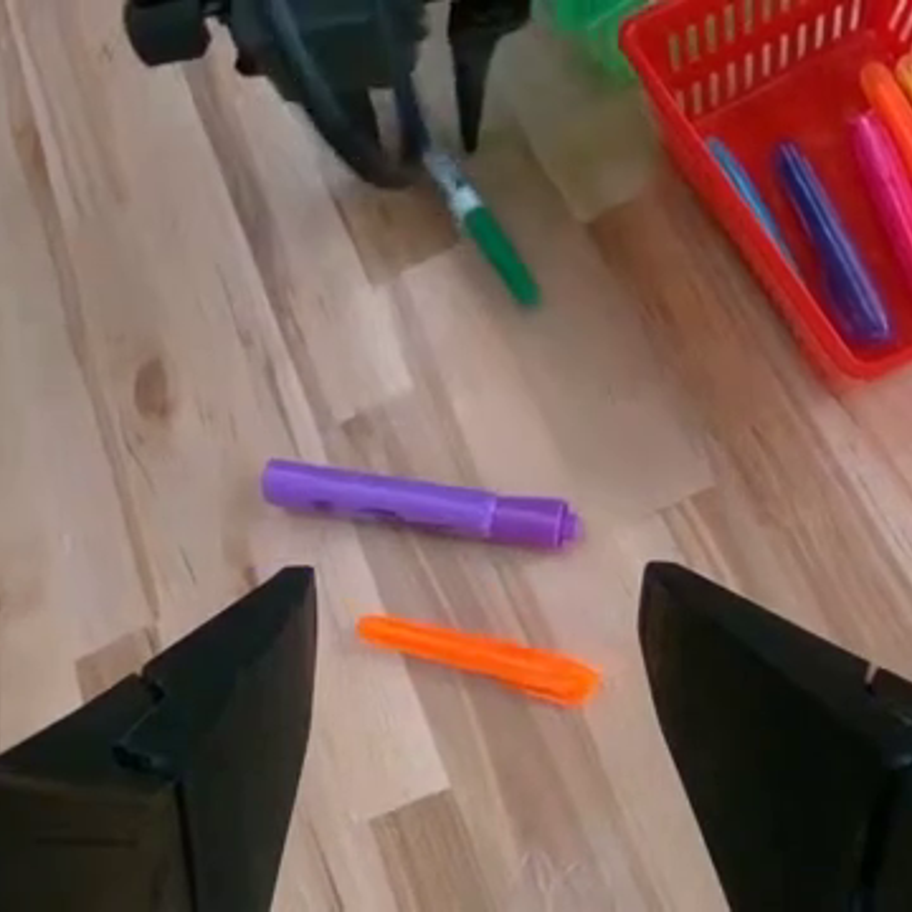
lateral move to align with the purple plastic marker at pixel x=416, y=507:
left 0.008 m
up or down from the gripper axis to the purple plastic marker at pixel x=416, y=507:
down
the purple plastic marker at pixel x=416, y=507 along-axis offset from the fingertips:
0.177 m
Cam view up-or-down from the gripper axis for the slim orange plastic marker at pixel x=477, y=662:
down
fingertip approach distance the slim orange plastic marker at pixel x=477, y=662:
0.144 m
